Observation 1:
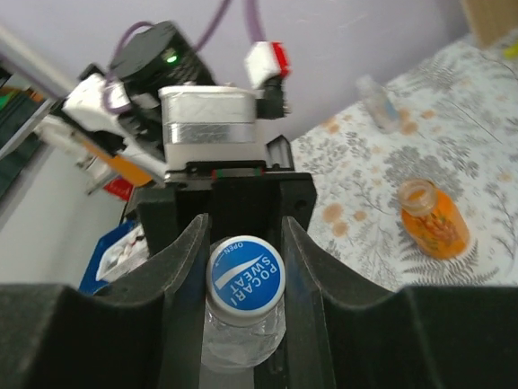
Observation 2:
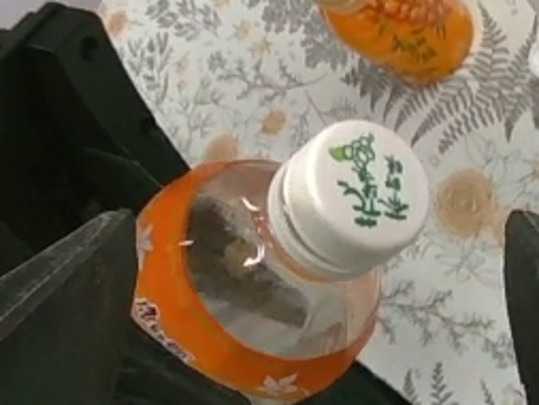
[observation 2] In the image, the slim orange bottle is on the right.
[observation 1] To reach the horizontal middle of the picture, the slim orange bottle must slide left.
